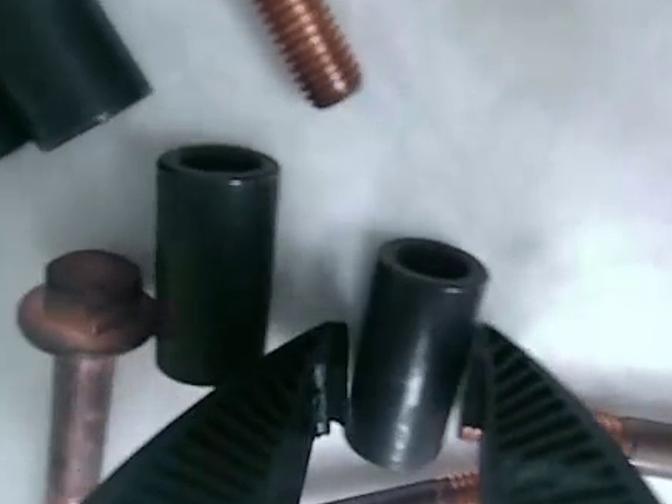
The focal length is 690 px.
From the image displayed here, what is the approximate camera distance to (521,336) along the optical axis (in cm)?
11.5

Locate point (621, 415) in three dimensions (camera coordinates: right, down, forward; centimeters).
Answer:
(5.0, 2.9, 11.9)

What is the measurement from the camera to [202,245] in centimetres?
10.1

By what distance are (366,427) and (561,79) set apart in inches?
2.57

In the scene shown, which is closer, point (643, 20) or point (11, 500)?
point (643, 20)

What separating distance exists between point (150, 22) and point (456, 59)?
0.141 feet

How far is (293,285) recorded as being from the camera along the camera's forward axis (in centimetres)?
11.5

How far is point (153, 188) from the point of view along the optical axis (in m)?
0.11

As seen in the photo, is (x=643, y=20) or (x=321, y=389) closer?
(x=643, y=20)

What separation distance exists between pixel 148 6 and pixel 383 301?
0.05 m

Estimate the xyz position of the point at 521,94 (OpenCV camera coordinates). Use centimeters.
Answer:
(2.6, -2.2, 9.7)

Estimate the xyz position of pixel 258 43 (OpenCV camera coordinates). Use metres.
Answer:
(-0.011, -0.029, 0.099)

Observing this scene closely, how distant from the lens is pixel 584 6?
9.1 centimetres

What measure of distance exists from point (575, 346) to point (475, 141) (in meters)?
0.04

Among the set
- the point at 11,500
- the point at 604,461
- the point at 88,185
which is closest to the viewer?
the point at 604,461

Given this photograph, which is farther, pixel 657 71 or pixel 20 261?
pixel 20 261

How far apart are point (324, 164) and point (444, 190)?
1.9cm

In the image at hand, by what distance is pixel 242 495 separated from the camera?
0.298ft

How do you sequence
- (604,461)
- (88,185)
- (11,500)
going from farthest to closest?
(11,500)
(88,185)
(604,461)

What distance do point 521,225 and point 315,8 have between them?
0.145 feet

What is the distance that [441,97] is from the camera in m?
0.10

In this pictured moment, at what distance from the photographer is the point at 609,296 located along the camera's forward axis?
0.11 m

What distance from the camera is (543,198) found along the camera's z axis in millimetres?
103
